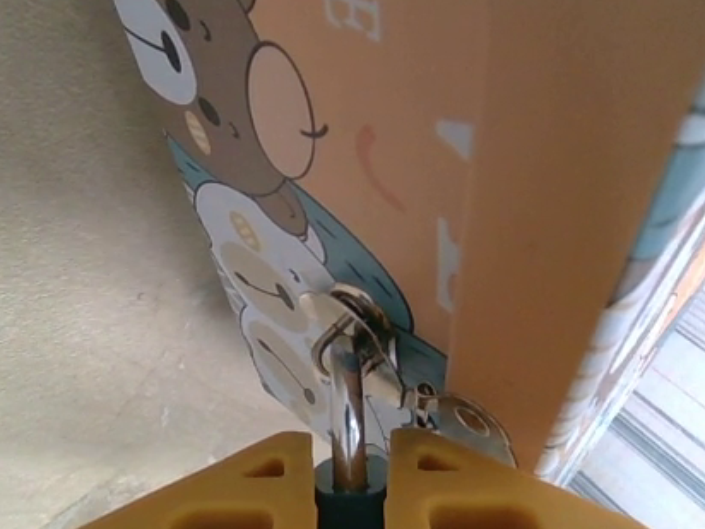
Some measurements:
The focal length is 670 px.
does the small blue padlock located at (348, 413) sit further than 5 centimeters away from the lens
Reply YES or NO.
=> YES.
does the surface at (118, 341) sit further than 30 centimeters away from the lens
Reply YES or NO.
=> NO.
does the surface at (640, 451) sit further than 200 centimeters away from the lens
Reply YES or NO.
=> NO.
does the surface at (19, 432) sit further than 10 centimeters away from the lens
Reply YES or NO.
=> YES.
